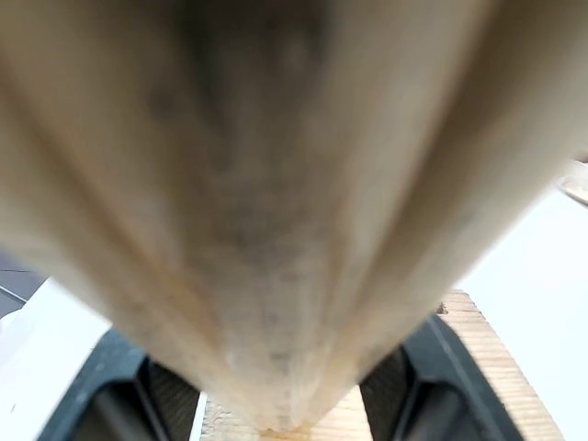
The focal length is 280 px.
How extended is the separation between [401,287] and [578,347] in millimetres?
318

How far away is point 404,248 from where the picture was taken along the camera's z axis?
1.93 inches

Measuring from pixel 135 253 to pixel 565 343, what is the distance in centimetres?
35.5

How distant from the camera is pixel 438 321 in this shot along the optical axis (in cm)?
6.2

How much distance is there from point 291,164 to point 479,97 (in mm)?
27

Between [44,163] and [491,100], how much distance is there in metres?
0.064

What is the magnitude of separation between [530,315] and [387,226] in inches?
12.81

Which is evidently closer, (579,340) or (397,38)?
(397,38)

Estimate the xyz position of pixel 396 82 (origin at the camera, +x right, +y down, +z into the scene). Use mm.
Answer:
(14, -20, 36)

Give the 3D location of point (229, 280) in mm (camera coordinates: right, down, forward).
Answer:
(-10, 8, 50)

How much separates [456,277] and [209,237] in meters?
0.049

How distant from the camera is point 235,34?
0.109 feet

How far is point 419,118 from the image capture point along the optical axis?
0.128 feet

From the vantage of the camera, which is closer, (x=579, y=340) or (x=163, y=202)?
(x=163, y=202)

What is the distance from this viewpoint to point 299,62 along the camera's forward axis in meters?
0.035

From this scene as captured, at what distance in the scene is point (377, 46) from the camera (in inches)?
1.35

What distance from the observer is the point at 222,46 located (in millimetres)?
34

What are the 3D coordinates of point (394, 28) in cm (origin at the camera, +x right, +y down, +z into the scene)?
(1.3, -2.5, 3.4)

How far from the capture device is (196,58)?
34 millimetres

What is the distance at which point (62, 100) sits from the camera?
0.037 meters
